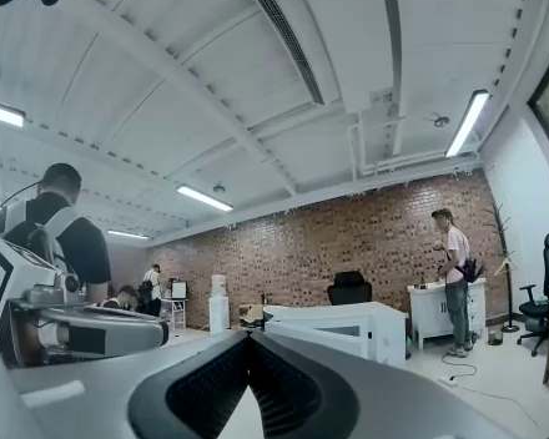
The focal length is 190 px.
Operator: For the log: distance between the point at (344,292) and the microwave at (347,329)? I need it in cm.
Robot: ~164.4 cm
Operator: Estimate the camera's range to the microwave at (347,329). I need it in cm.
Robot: Roughly 57.2 cm from the viewpoint.
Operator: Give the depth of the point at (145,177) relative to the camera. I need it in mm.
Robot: Somewhere near 2745 mm.
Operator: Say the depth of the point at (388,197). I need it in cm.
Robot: That's 307.6 cm.
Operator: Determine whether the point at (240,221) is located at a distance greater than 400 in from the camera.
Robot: no
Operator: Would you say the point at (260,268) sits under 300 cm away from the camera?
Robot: no
